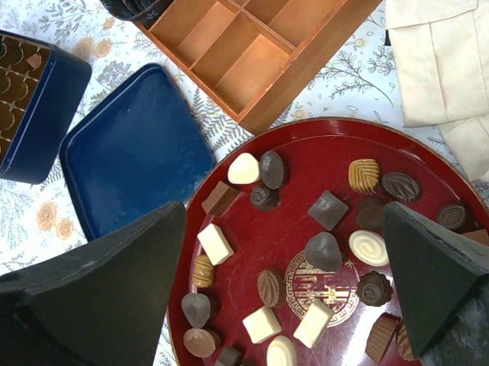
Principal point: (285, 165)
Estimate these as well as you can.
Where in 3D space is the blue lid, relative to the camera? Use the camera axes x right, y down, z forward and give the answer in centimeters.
(-17.8, -0.8, 44.3)
